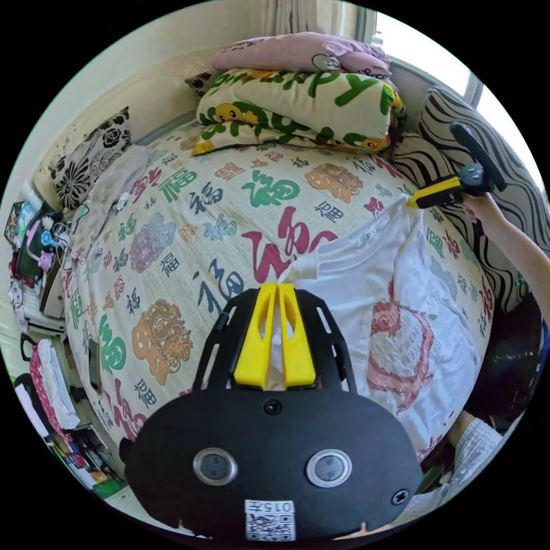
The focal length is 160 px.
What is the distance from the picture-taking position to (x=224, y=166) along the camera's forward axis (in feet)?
1.317

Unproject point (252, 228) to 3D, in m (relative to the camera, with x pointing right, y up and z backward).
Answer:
(-0.051, 0.112, -0.333)

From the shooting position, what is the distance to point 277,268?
0.307 m

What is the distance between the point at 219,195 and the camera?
1.196 feet

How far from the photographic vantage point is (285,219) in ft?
1.115

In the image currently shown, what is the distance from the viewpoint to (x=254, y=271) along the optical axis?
0.307 m

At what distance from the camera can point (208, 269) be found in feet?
1.018

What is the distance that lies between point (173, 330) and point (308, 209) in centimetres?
39.6

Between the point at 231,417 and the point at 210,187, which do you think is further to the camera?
the point at 210,187

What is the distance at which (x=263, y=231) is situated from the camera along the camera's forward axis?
33.1 centimetres

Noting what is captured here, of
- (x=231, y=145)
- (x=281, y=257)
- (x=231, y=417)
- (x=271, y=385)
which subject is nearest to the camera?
(x=231, y=417)

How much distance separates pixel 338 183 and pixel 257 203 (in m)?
0.240

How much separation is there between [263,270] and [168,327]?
0.233m

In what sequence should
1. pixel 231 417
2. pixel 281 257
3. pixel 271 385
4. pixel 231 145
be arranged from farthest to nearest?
1. pixel 231 145
2. pixel 281 257
3. pixel 271 385
4. pixel 231 417

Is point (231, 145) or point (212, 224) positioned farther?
point (231, 145)

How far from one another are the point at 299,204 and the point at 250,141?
33.4 centimetres

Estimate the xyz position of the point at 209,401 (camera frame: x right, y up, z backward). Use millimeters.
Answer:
(-24, -44, -46)

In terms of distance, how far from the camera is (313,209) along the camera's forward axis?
0.349 meters

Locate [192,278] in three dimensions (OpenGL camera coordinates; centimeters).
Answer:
(-17.3, 0.6, -30.7)

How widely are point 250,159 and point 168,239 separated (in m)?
0.337

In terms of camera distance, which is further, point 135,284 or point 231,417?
point 135,284

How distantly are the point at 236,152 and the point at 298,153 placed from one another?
205 millimetres

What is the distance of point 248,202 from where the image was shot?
354 millimetres
